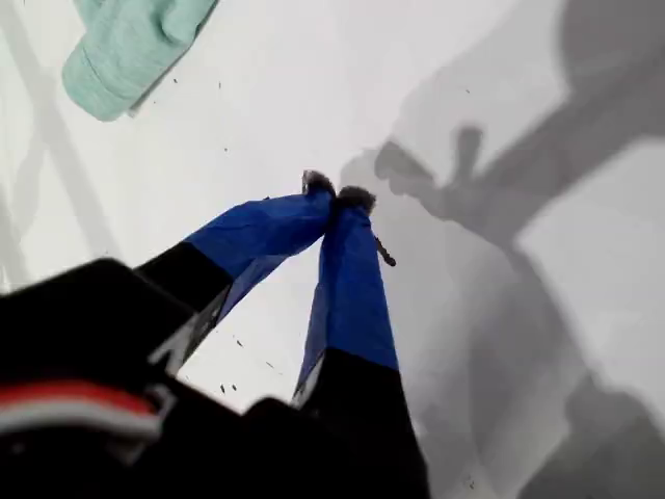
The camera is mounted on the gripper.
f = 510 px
Question: Is point (x=419, y=248) farther from the camera than point (x=612, y=225)?
Answer: Yes.

Question: Give me the range from the camera to point (x=111, y=167). Give it in cm. Reply in plain English.
Answer: Point (x=111, y=167) sits 29.5 centimeters from the camera.

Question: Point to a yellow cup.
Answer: I'd need a view that shows the yellow cup, and this one doesn't.

